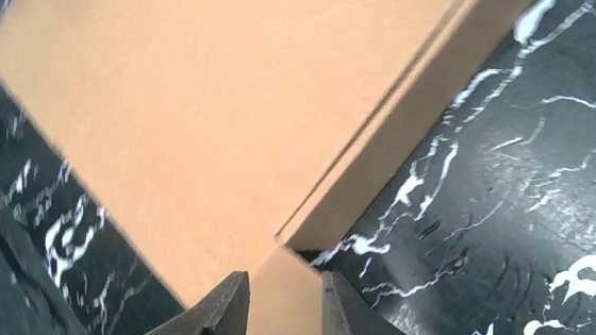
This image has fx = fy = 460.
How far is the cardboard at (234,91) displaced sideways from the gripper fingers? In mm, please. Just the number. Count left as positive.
+25
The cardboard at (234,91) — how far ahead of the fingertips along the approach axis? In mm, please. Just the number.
110
